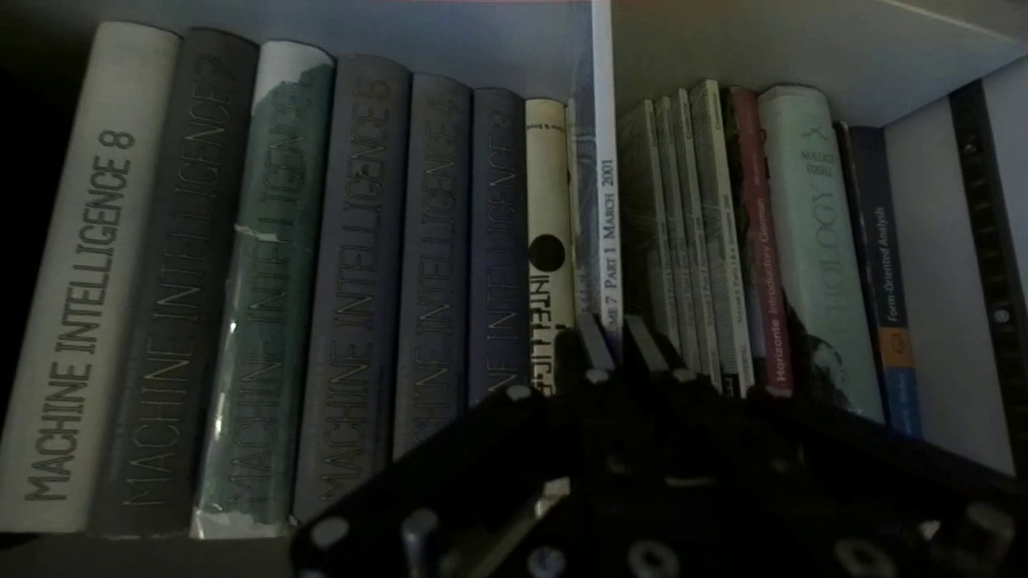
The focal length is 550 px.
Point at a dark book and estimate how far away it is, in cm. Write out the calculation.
Position in the image: (434, 282)
Edges: (402, 266), (466, 269)
Apparent size = √((466 − 402)² + (269 − 266)²) = 64 px
Real size ≈ 3.7 cm
Depth = focal length × real size ÷ apparent size = 550 × 3.7 ÷ 64 = 31.8 cm
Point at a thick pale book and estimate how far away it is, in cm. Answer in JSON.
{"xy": [80, 315], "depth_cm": 26.1}
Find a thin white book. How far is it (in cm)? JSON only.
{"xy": [704, 99], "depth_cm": 32.4}
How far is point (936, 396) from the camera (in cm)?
32.6
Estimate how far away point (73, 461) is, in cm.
24.8
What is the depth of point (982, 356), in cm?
30.4
